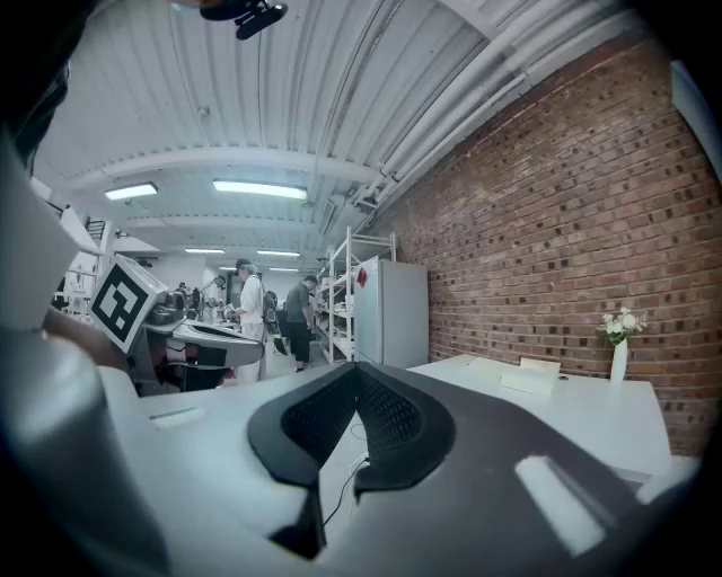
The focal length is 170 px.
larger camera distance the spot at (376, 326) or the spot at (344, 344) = The spot at (344, 344)
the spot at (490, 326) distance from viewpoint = 99cm
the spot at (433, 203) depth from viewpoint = 154cm
